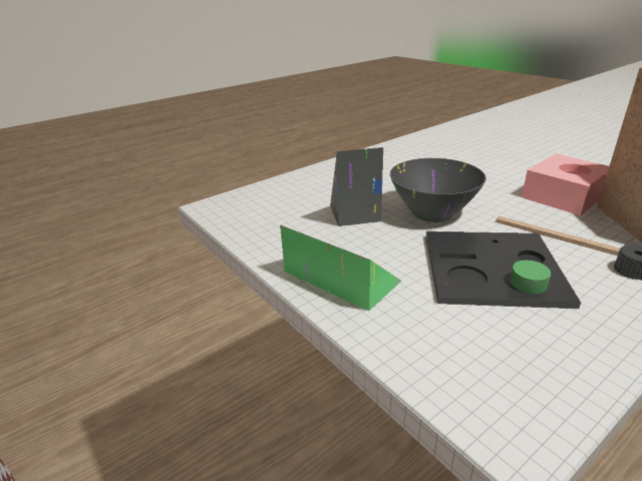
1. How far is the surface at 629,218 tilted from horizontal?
90°
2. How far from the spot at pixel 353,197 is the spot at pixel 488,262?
17 cm
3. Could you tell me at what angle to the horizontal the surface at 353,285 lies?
90°
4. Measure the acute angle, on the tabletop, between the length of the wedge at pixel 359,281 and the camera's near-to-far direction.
49°
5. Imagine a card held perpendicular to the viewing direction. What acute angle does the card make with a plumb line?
31°
